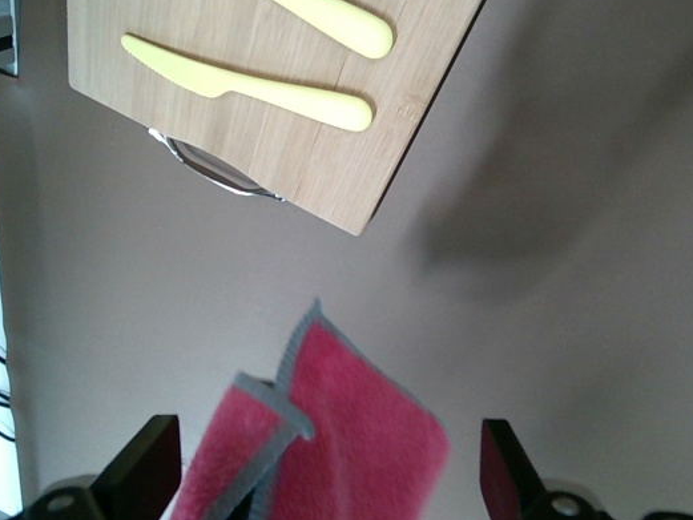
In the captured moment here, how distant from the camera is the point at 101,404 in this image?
0.692 metres

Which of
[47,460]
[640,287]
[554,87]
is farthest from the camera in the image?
[47,460]

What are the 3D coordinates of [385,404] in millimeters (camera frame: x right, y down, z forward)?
(16, 60, 214)

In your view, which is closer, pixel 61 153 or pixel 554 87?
pixel 554 87

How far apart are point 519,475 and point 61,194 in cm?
47.1

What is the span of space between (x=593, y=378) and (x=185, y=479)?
33.7 cm

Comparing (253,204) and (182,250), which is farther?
(182,250)

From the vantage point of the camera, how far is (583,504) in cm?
10.3

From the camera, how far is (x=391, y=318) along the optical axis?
0.425 metres

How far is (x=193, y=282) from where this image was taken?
480 mm

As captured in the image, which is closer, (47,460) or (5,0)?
(5,0)

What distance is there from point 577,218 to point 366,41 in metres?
0.171

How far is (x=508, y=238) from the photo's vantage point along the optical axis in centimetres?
34.5

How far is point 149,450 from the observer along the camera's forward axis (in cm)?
13.2

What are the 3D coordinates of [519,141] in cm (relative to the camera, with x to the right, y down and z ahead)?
(10.4, -7.1, 30.3)

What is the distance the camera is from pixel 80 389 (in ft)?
2.249

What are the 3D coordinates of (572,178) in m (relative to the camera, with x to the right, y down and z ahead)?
(0.138, -0.049, 0.306)

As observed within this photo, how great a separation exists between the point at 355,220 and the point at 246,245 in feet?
0.369

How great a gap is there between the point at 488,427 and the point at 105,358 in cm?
57.7

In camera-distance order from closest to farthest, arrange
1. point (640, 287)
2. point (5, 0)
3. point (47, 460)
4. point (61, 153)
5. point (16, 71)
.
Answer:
point (640, 287), point (5, 0), point (16, 71), point (61, 153), point (47, 460)

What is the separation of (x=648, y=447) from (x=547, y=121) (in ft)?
0.979

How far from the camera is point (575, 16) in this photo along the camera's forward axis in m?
0.255

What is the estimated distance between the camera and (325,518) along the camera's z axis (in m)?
0.165
